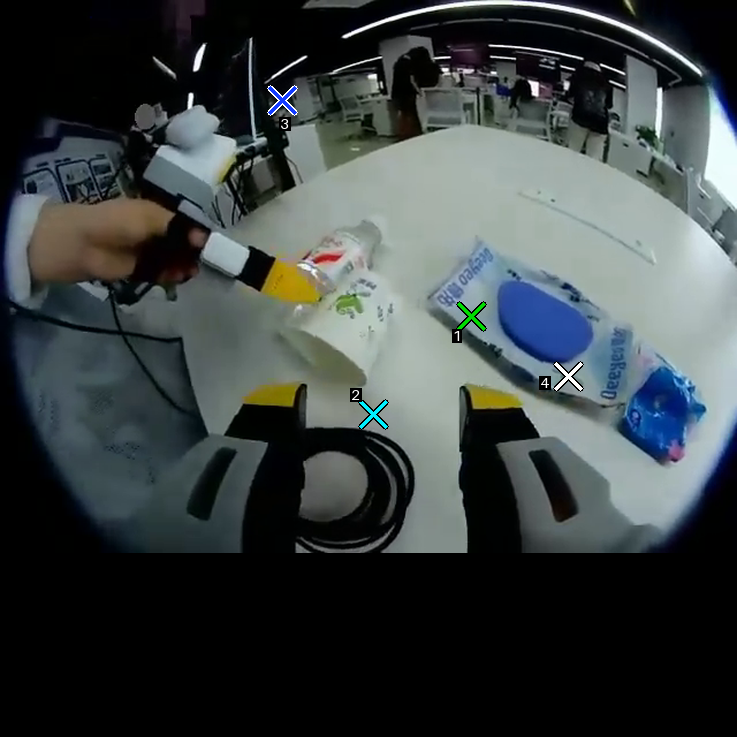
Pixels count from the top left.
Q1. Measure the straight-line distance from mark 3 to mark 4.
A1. 5.991 meters.

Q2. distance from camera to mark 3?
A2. 3.938 meters.

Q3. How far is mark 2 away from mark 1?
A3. 0.121 meters.

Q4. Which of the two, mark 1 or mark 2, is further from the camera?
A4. Mark 1.

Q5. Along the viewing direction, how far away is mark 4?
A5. 0.147 meters.

